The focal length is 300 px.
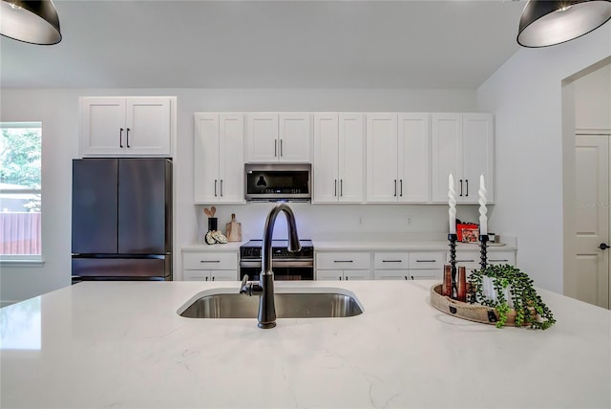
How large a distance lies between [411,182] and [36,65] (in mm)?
4212

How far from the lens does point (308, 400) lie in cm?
58

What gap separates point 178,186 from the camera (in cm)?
311

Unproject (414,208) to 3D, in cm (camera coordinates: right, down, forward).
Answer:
(134, 5, 369)

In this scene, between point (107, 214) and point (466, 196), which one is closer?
point (107, 214)

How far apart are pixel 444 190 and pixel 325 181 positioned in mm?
1345

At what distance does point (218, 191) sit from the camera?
3.34 meters

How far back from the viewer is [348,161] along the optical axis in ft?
11.1

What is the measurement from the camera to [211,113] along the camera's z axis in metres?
3.35

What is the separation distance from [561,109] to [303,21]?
2.24 meters

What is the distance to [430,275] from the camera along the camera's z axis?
3.10 m

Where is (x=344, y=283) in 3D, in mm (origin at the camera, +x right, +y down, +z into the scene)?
(194, 394, 1506)

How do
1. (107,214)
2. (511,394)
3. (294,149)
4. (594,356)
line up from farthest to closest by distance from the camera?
(294,149), (107,214), (594,356), (511,394)

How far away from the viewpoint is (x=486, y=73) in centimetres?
333

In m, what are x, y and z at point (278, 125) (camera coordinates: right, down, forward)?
(-0.30, -0.87, 3.34)

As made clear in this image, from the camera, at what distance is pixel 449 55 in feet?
9.71

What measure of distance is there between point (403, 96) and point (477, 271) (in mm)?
3126

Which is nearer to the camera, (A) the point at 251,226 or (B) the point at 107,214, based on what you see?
(B) the point at 107,214

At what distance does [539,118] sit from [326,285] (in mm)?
2645

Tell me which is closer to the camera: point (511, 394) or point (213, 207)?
point (511, 394)

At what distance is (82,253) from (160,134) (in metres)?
1.33

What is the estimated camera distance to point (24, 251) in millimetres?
3748

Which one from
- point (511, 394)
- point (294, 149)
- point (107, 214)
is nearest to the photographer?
point (511, 394)
